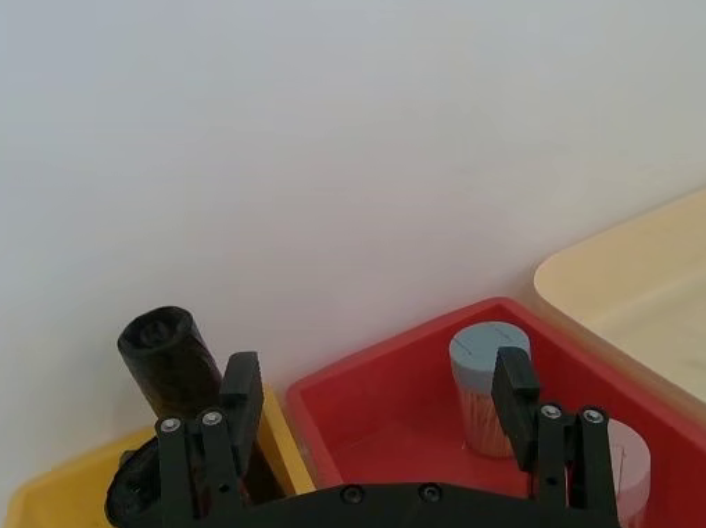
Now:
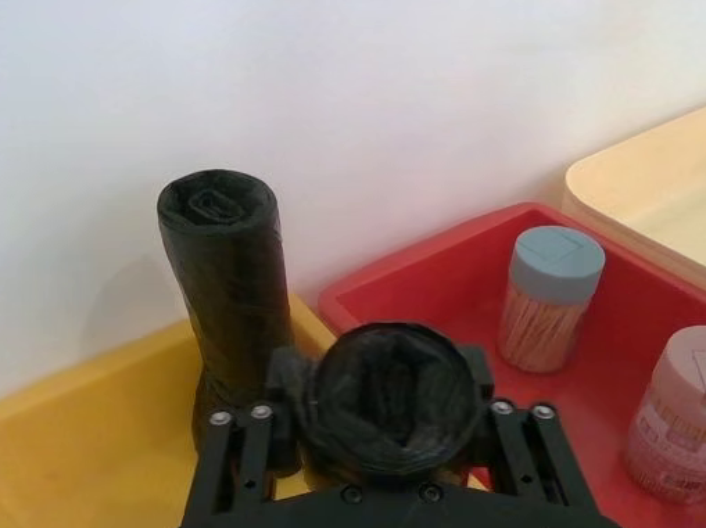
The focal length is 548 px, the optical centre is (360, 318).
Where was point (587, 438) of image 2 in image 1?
hidden
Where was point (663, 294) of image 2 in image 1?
[588, 383]
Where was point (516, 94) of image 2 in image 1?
[465, 208]
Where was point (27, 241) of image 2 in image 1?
[60, 360]
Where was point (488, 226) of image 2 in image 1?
[454, 322]
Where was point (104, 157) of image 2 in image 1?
[106, 302]
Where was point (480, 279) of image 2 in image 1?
hidden
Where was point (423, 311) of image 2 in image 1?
[399, 399]
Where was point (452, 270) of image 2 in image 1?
[422, 363]
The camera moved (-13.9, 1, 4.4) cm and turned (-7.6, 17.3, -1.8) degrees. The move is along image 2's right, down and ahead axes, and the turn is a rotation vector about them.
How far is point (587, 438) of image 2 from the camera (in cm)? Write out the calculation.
In image 1: hidden, so can't triangulate
Depth by eye ≈ 31.2 cm
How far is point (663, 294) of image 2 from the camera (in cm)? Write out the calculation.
In image 1: (588, 383)
Lens distortion: small
Corrected for the turn = (588, 383) rotated by (7.6, -17.3, 1.8) degrees = (409, 312)
Shift in x = 409 − 663 = -254 px
Pixels from centre = 409 − 360 = 49 px
Depth = (focal length × move right − pixels from centre × move ahead) / shift = (548 × (-13.9) − 49 × 4.4) / (-254) = (-7617.2 − 215.6) / (-254) = -7832.8 / (-254) = 30.8 cm
